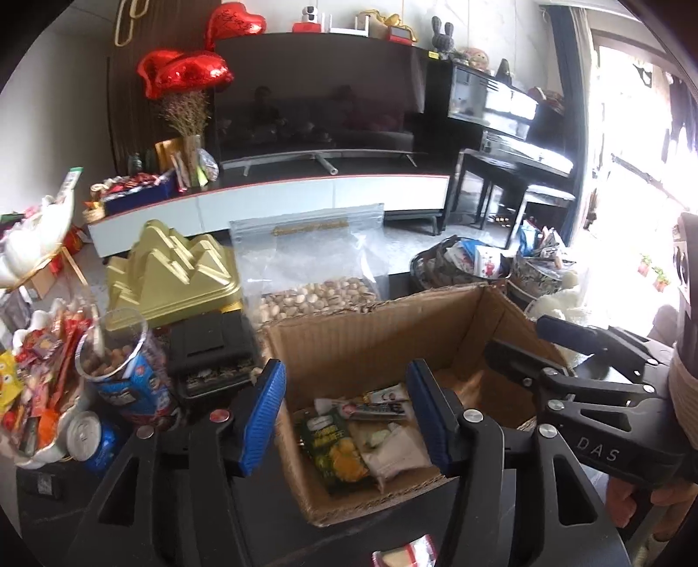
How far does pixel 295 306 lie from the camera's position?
37.3cm

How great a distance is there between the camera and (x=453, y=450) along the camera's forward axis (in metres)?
0.065

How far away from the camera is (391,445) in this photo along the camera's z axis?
0.231 m

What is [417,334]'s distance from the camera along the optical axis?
0.271m

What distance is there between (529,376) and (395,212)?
1393 mm

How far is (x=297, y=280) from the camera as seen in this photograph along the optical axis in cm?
36.4

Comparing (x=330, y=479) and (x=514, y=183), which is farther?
(x=514, y=183)

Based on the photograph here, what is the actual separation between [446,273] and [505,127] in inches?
68.30

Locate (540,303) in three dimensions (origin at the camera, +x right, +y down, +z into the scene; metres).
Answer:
(0.318, 0.011, 0.354)

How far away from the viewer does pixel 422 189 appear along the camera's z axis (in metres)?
1.341

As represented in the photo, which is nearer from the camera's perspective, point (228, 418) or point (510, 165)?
point (228, 418)

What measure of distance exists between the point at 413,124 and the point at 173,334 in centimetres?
167.1

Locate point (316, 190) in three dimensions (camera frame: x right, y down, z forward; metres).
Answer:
(-0.135, -0.497, 1.185)

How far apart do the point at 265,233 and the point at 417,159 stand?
150.6 cm

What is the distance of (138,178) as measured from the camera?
939mm

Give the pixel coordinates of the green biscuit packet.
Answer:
(336, 445)

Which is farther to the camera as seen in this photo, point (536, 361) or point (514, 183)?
point (514, 183)

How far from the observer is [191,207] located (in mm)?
1026
